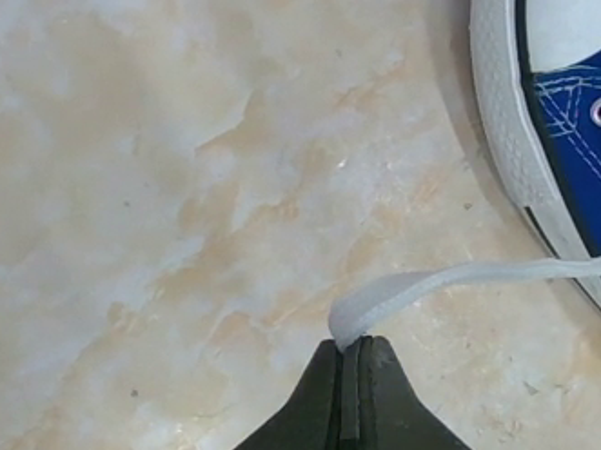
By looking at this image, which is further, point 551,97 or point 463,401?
point 463,401

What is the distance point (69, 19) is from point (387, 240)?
0.123m

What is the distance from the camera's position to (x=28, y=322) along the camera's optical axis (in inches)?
9.48

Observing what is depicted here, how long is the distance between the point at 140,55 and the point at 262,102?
4.0 cm

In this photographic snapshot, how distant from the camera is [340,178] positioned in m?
0.265

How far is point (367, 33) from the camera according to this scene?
0.268 metres

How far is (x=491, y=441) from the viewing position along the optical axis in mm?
278

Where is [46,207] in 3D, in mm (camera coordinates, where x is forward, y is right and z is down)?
(243, -76, -5)

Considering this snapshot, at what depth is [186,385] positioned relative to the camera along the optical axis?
0.252m

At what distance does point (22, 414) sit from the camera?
0.240m

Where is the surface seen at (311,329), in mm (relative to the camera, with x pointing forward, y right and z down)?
(263, 4, 35)

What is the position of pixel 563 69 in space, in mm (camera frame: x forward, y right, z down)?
(245, 84, -49)

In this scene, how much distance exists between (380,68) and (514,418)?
13.5 centimetres

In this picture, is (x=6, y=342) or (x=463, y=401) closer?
(x=6, y=342)

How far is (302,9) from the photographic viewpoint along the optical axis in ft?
0.861

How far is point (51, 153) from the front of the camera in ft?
0.797

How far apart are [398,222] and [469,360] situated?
0.184 ft

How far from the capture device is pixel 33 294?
0.241 metres

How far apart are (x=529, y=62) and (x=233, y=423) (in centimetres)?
15.0

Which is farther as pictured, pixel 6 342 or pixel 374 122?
pixel 374 122

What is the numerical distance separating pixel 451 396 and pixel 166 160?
0.418 feet
